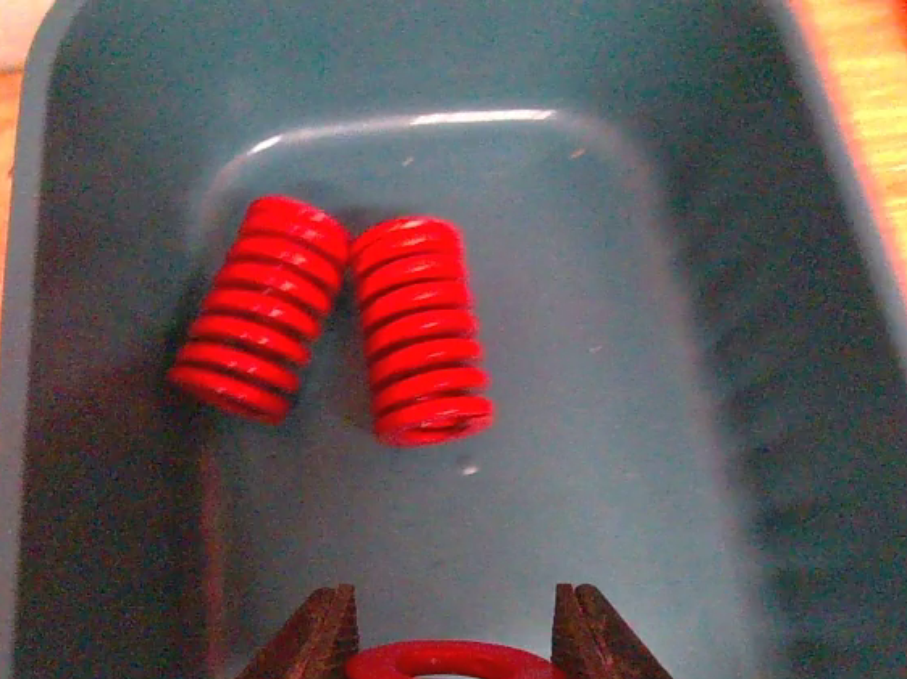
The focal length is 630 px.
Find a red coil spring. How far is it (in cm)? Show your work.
Position in the image: (267, 305)
Edges: (221, 407), (311, 205)
Size in the image = sqrt((311 - 221)^2 + (407 - 205)^2) = 221 px
Real size ≈ 5.5 cm
Distance from the camera = focal length * real size / size in the image = 630 * 5.5 / 221 = 15.7 cm
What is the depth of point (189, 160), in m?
0.174
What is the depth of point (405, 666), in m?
0.090
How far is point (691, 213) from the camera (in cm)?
17.6
